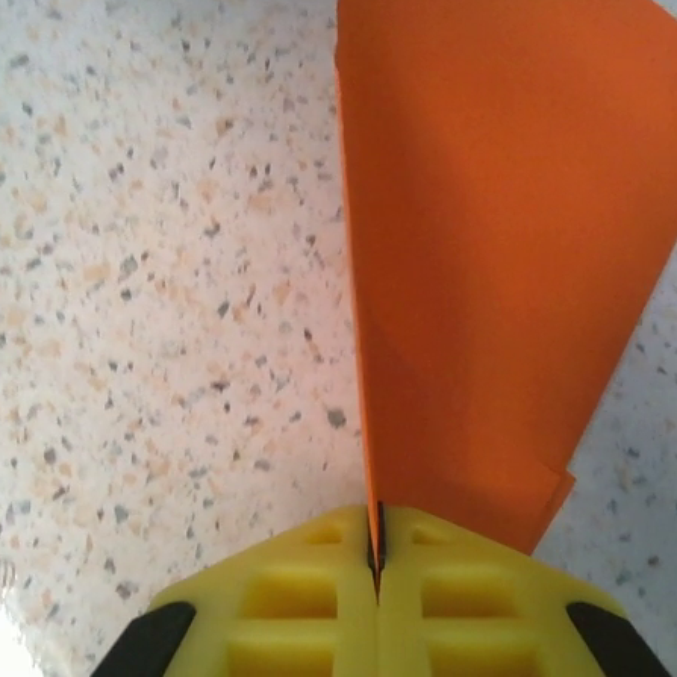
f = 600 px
In gripper coordinates, the offset from the fingertips to the orange paper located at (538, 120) is 1 inch to the right, 2 inches up and 3 inches forward.
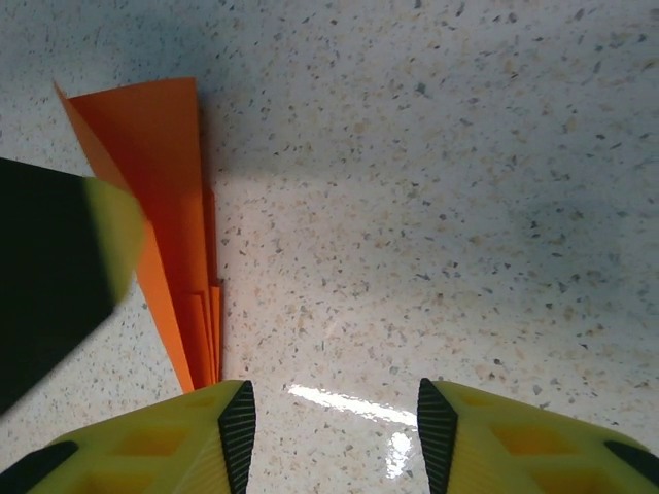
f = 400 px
In gripper coordinates, the offset from the fingertips to the paper located at (136, 131) is 4 inches to the left, 1 inch up and 5 inches forward.
